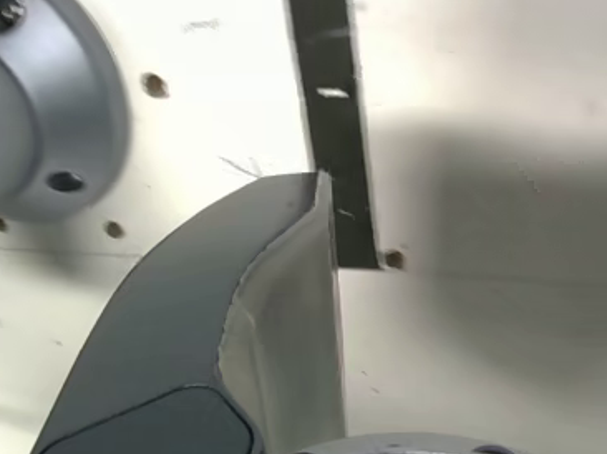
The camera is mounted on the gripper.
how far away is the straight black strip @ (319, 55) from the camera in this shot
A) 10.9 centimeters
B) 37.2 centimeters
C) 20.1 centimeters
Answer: C) 20.1 centimeters
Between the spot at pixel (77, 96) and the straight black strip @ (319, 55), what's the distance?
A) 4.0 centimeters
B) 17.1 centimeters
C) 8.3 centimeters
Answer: C) 8.3 centimeters
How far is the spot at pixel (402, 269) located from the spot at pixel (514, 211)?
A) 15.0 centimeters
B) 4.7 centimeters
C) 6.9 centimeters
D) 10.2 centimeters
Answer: B) 4.7 centimeters
